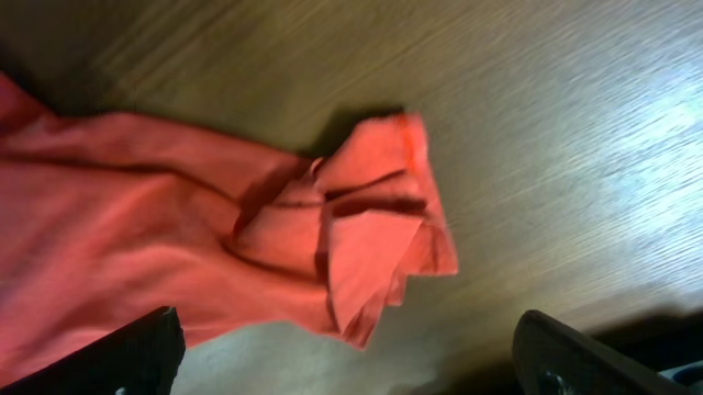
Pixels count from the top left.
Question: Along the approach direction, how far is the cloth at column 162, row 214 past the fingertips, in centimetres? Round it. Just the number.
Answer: 14

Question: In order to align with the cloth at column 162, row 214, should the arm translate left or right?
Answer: left

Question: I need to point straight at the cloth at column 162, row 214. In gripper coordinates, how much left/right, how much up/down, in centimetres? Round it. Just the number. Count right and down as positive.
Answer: [-13, 4]

